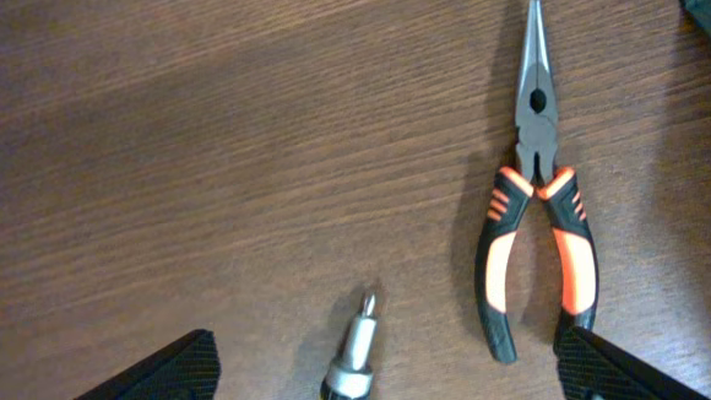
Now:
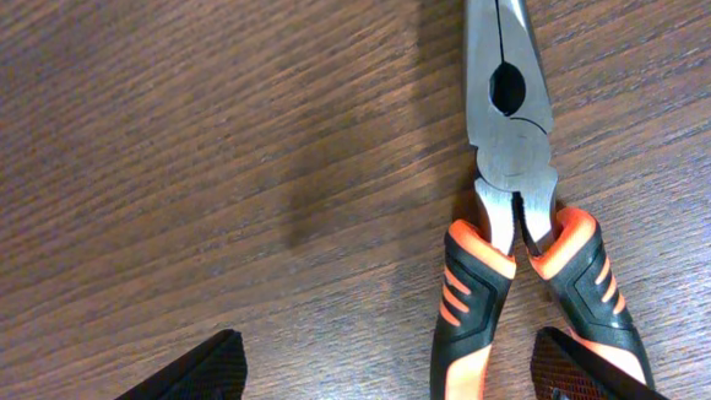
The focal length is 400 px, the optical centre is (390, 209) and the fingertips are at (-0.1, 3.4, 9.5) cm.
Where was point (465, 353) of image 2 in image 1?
[502, 234]
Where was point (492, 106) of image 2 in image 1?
[529, 107]
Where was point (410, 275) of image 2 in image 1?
[469, 200]
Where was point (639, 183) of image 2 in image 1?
[598, 160]
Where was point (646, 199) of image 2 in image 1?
[601, 169]
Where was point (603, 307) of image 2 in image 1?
[574, 214]
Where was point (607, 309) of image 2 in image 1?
[576, 216]
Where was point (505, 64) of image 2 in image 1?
[538, 89]
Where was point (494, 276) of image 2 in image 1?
[522, 193]
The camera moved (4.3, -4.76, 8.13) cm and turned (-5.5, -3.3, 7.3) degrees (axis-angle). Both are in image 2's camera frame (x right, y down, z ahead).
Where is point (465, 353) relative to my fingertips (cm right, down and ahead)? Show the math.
Match in image 1: (502, 234)
Lens distortion: small
Corrected for the turn = (502, 234) rotated by (5.5, 3.3, -7.3) degrees = (527, 180)
Shift in y = 180 - 353 = -173 px
Pixels from centre = 180 - 209 = -29 px
Depth = (focal length * move down - pixels from centre * move ahead) / shift = (400 * (-4.76) - (-29) * 8.13) / (-173) = (-1904 - (-235.77)) / (-173) = -1668.23 / (-173) = 9.6 cm
Right of the camera = (x - centre x) * depth / focal length = (465 - 390) * 9.6 / 400 = 1.8 cm
Down from the camera = (y - centre y) * depth / focal length = (353 - 209) * 9.6 / 400 = 3.5 cm
From the fingertips = (right, down, depth) - fingertips = (1.8, 3.5, 9.6) - (-0.1, 3.4, 9.5) = (1.9, 0.1, 0.1) cm
Between the fingers? yes
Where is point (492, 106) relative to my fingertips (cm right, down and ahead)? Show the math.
Match in image 1: (529, 107)
Lens distortion: small
Corrected for the turn = (529, 107) rotated by (5.5, 3.3, -7.3) degrees = (543, 43)
Shift in y = 43 - 106 = -63 px
Pixels from centre = 43 - 209 = -166 px
Depth = (focal length * move down - pixels from centre * move ahead) / shift = (400 * (-4.76) - (-166) * 8.13) / (-63) = (-1904 - (-1349.58)) / (-63) = -554.42 / (-63) = 8.8 cm
Right of the camera = (x - centre x) * depth / focal length = (492 - 390) * 8.8 / 400 = 2.2 cm
Down from the camera = (y - centre y) * depth / focal length = (106 - 209) * 8.8 / 400 = -2.3 cm
From the fingertips = (right, down, depth) - fingertips = (2.2, -2.3, 8.8) - (-0.1, 3.4, 9.5) = (2.3, -5.7, -0.7) cm
Between the fingers? no
